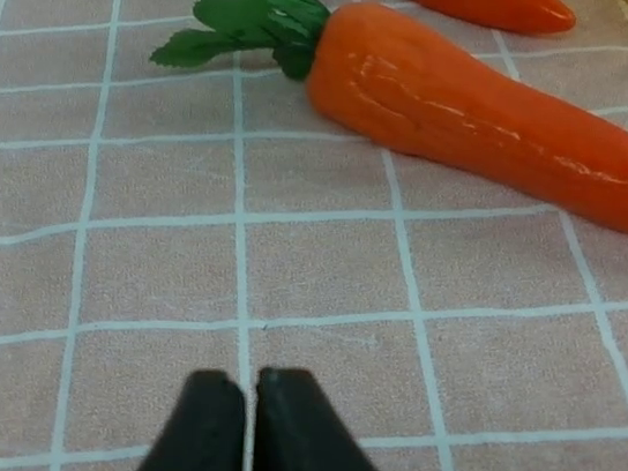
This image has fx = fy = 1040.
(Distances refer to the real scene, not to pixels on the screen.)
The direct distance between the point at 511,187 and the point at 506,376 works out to 7 centimeters.
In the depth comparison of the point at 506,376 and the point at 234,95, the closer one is the point at 506,376.
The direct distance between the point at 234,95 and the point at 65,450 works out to 15 centimeters.
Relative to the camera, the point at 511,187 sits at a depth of 32 centimeters.
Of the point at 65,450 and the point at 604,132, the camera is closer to the point at 65,450.
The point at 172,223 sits 31 centimeters from the camera.
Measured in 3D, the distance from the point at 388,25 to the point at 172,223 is 9 centimeters.
